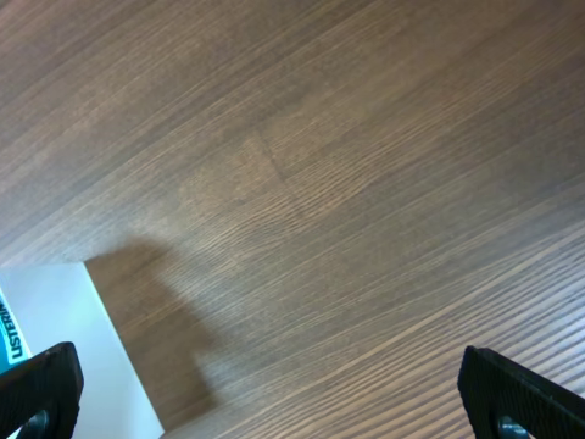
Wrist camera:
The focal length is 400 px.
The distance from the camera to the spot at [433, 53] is 346 mm.
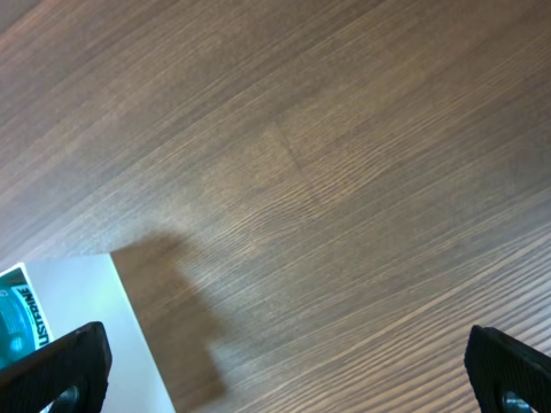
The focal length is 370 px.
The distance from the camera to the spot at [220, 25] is 389 mm.
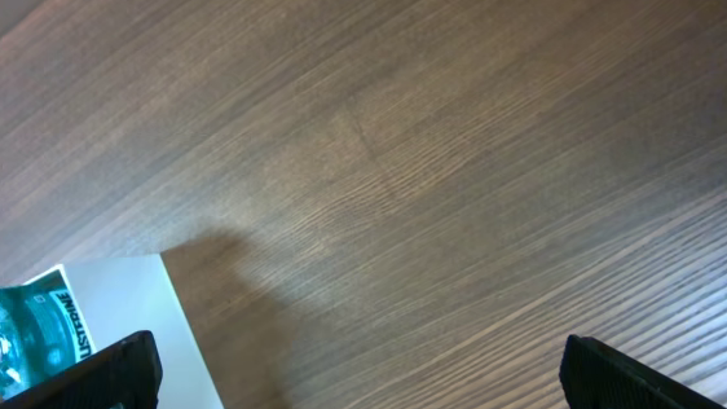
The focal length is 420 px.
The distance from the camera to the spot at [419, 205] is 351 mm.
